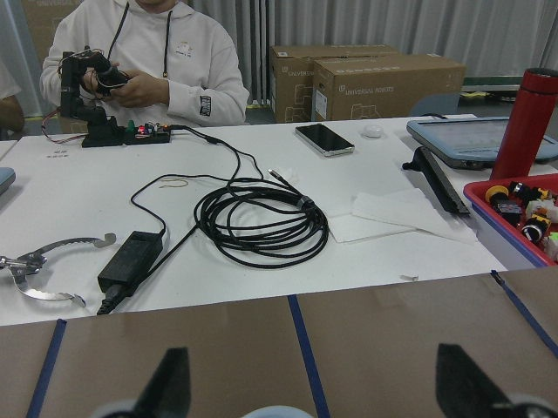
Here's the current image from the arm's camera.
The depth of pixel (390, 278) minus the depth of pixel (257, 329) comes out to 18 cm.
Of pixel (290, 82) and pixel (391, 383), the one sitting further away is pixel (290, 82).
The image puts pixel (134, 218) at a depth of 70 cm.
By my estimate, pixel (16, 209) is 72 cm from the camera.
The distance between the lens and pixel (132, 268) is 55 cm.
Taking depth into account, pixel (16, 209) and pixel (257, 329) are 56 cm apart.
